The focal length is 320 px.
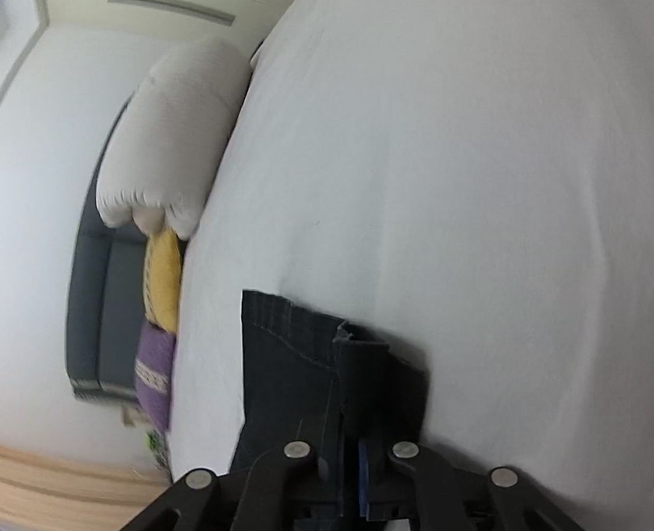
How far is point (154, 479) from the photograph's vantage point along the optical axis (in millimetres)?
1584

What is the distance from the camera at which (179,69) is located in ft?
2.512

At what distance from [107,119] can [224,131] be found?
1.437m

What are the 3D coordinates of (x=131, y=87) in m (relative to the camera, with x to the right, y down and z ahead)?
(-1.304, -1.207, 1.617)

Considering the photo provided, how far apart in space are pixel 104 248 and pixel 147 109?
1.235 meters

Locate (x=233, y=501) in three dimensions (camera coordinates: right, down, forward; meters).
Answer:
(-0.024, 0.056, 0.060)

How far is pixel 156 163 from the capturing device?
0.781 meters

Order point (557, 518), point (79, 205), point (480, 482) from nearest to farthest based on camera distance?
point (557, 518), point (480, 482), point (79, 205)

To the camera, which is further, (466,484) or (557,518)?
(466,484)

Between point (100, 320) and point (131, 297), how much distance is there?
0.824ft

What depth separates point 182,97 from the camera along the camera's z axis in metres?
0.770

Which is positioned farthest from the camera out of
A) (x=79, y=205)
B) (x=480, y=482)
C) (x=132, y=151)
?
(x=79, y=205)

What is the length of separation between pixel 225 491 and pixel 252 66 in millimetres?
1116

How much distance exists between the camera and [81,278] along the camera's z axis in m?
1.535

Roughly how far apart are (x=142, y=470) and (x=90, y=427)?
472 mm

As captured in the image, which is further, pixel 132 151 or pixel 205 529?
pixel 132 151

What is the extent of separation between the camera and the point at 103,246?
1.616m

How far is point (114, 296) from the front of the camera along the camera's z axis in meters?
1.660

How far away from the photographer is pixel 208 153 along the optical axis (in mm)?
827

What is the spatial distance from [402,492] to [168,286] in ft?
4.220

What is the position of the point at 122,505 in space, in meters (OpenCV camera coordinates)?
(-1.215, 1.312, 1.182)

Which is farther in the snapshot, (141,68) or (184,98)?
(141,68)

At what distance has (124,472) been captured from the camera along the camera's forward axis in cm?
151.7
